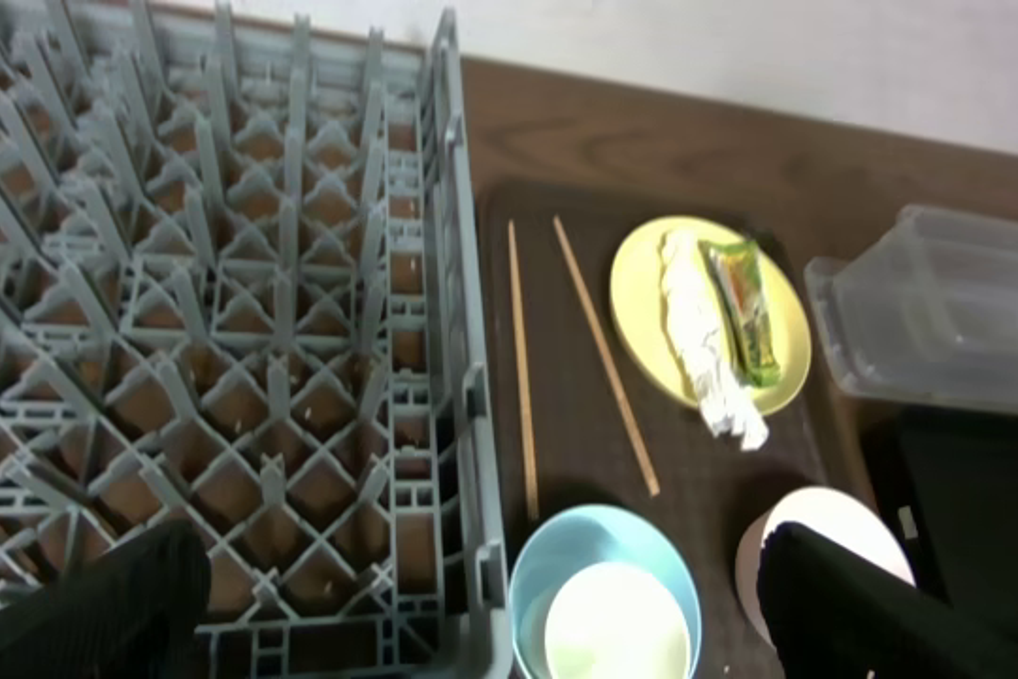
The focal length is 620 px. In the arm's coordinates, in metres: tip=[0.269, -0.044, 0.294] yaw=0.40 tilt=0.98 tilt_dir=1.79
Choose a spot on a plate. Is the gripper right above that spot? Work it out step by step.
Plate: at (636, 295)
Spot straight below the gripper: (334, 636)
Offset right in the image: about 0.215 m
Offset up in the image: about 0.261 m
Image right, in the arm's axes = (cos(yaw), sin(yaw)) = (cos(0.40), sin(0.40)) = (0.921, 0.389)
Image up, in the arm's axes = (-sin(yaw), cos(yaw)) = (-0.389, 0.921)
Move = offset right * image right + offset up * image up = 0.215 * (0.921, 0.389) + 0.261 * (-0.389, 0.921) = (0.096, 0.324) m
New position = tip + move = (0.269, -0.044) + (0.096, 0.324) = (0.365, 0.280) m
Length of the move = sqrt(0.096^2 + 0.324^2) = 0.338 m
Lined up (within 0.02 m)? 0.338 >= 0.02, so no
